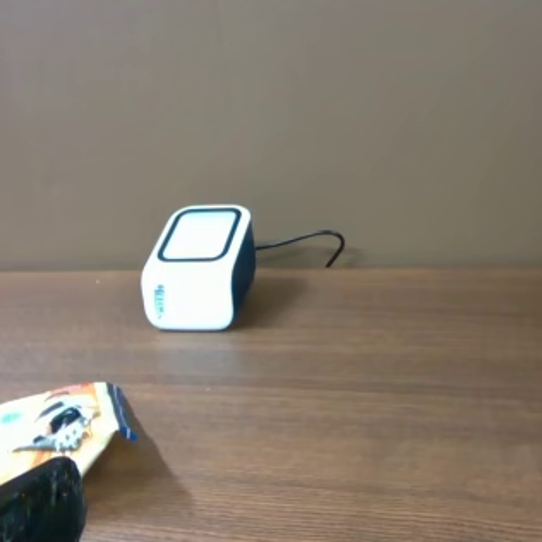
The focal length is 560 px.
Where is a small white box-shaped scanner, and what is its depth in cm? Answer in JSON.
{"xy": [198, 271], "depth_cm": 51.1}
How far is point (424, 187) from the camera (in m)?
0.601
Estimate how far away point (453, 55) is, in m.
0.541
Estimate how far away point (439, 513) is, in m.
0.317
